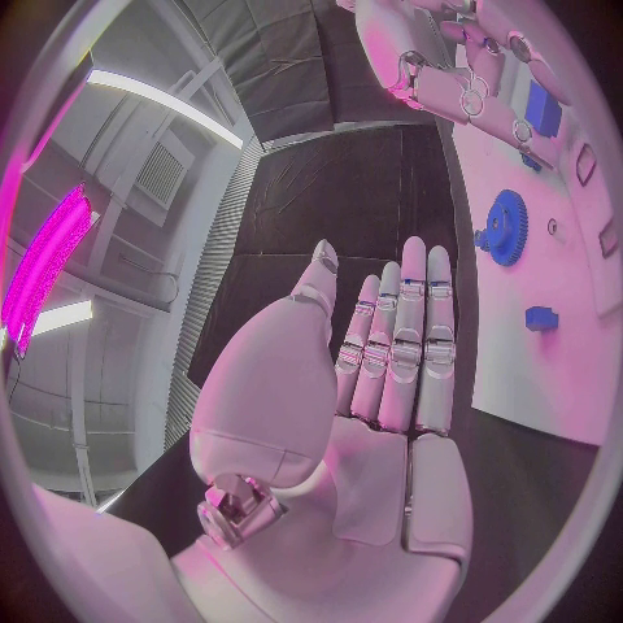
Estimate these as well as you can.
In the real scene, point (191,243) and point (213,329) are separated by 101.8 cm, point to point.
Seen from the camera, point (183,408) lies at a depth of 117.5 cm.
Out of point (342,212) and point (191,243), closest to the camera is point (342,212).
